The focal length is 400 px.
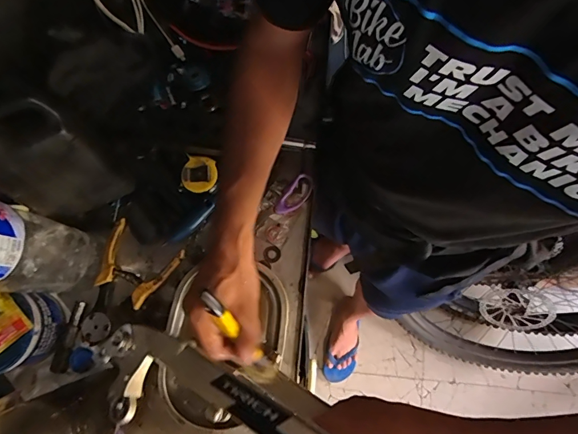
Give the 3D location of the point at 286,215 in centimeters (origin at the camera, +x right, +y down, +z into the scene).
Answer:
(-0.3, -0.2, 57.4)

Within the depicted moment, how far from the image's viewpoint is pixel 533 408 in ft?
4.03

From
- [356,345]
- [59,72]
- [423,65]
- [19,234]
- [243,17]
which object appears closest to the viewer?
[423,65]

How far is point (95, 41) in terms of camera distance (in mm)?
442

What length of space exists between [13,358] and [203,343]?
23.4 centimetres

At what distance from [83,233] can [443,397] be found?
117.9 centimetres

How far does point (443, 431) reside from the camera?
1.041 ft

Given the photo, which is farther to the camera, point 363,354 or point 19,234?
point 363,354

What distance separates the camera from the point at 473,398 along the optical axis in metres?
1.26

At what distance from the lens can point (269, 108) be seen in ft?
1.45

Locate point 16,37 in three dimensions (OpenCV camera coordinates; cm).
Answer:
(-30.1, -19.7, 43.6)

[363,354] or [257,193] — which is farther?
[363,354]

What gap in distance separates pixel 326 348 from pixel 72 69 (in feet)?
3.84

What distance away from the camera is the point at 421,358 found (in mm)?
1329

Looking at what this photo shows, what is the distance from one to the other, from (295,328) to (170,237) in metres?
0.21

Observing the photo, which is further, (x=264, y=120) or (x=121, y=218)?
(x=121, y=218)

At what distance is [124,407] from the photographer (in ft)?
1.19

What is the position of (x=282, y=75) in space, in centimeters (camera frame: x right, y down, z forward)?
(-0.8, -15.5, 43.2)

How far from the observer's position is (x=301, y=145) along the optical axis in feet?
1.91

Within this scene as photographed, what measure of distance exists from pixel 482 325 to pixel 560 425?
3.551 ft

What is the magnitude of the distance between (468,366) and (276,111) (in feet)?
4.23

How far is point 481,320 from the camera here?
1.28 m

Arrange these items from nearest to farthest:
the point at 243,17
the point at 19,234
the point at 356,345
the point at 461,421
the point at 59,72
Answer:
1. the point at 461,421
2. the point at 19,234
3. the point at 59,72
4. the point at 243,17
5. the point at 356,345
